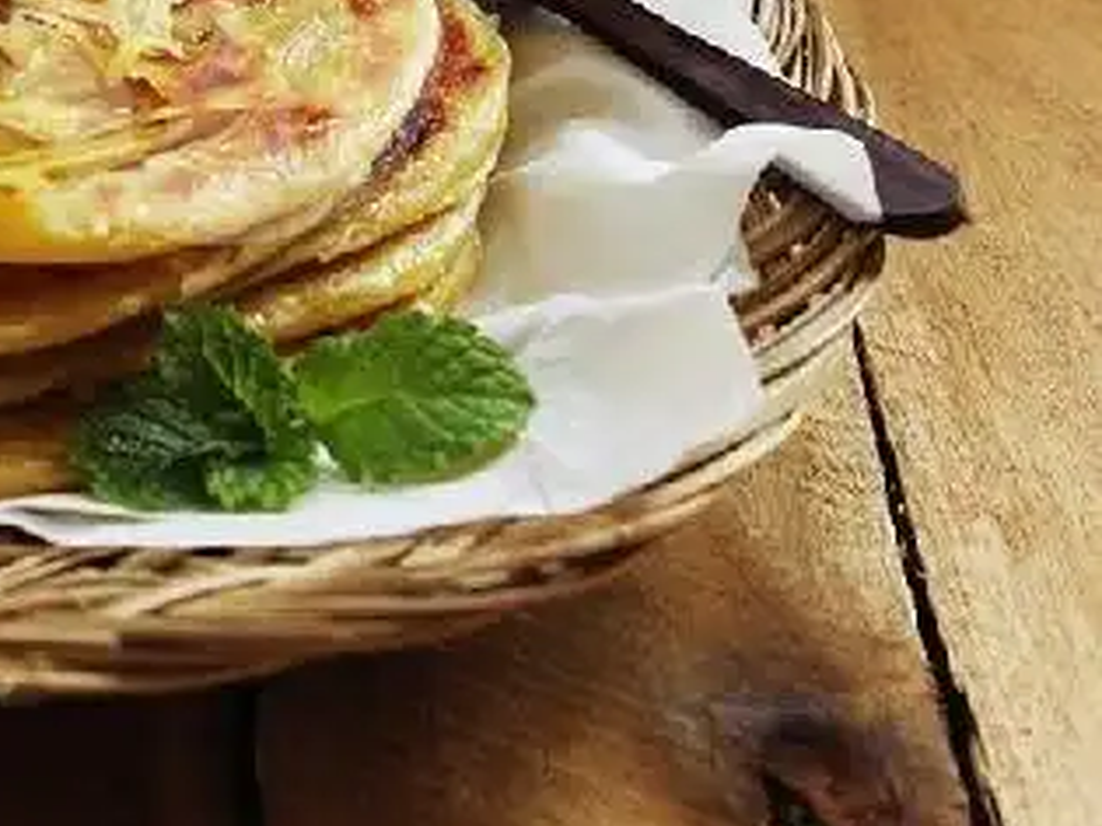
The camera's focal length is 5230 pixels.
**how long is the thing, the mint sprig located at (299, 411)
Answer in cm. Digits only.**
7.2

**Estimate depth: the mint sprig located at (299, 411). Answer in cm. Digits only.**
82.7

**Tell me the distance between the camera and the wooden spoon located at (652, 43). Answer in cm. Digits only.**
92.3

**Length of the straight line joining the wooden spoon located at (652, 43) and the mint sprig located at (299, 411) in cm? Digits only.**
12.9

